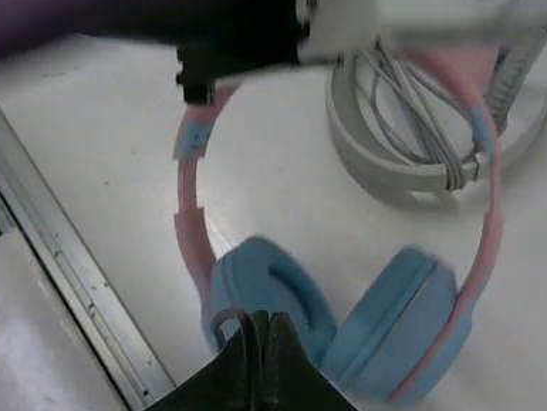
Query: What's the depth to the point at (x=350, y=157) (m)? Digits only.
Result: 0.491
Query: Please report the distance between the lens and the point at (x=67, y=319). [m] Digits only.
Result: 0.475
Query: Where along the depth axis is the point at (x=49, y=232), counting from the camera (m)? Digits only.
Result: 0.513
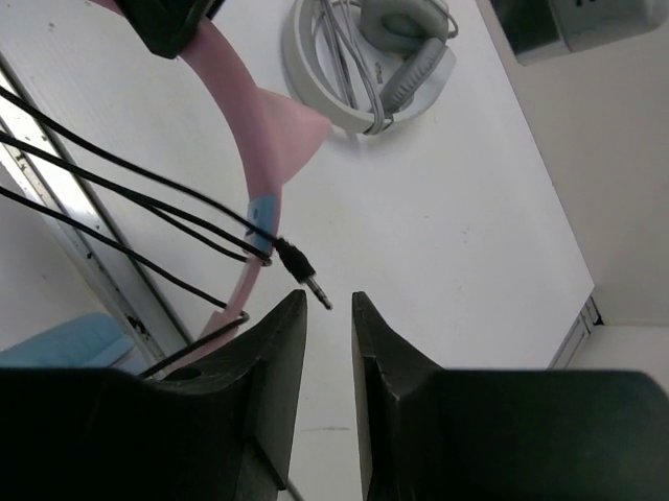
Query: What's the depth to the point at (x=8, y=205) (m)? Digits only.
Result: 0.304
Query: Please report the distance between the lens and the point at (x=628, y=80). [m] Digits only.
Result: 0.620
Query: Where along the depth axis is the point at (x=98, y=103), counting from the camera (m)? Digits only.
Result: 0.352
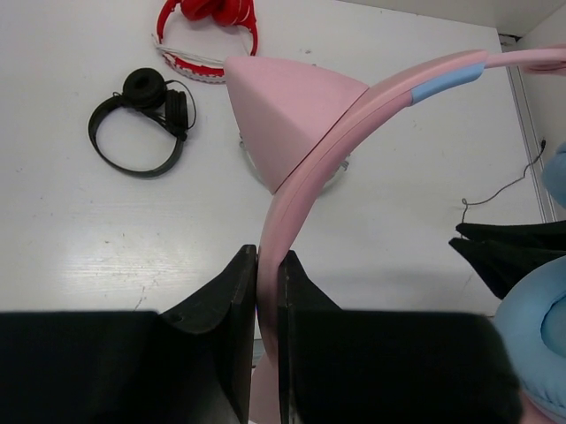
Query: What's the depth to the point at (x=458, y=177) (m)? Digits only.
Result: 0.731
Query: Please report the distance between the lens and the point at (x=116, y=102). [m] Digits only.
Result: 0.567
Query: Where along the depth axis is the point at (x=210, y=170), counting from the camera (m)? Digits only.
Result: 0.599
